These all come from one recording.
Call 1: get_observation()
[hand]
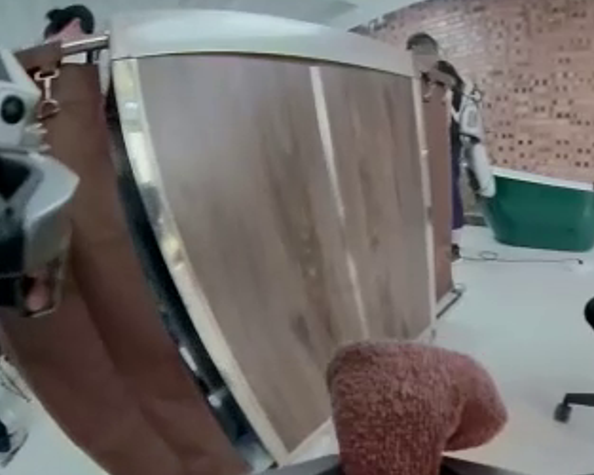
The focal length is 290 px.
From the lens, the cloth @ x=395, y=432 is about 6.1 cm away.
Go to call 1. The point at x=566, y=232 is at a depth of 160.5 cm.
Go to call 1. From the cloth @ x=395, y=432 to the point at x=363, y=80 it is 76.4 cm.
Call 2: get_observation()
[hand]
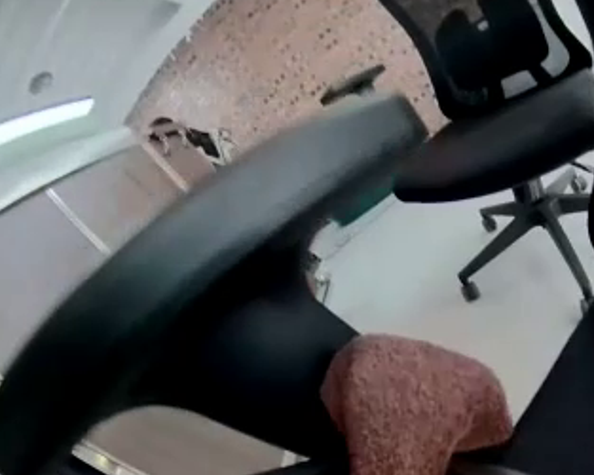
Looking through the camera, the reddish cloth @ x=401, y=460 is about 5.7 cm away.
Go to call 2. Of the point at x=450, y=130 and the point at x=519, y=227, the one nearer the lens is the point at x=519, y=227.
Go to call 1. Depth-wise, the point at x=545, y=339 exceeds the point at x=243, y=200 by 33.3 cm.
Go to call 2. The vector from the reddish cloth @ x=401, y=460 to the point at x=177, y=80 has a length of 362.5 cm.
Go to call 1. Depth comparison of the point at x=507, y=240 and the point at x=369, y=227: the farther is the point at x=507, y=240.
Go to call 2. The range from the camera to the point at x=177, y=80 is 300.3 cm.
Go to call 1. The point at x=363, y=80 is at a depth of 67.8 cm.
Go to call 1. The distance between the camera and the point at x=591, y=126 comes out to 158.2 cm.
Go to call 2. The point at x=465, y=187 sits 51.3 cm from the camera.
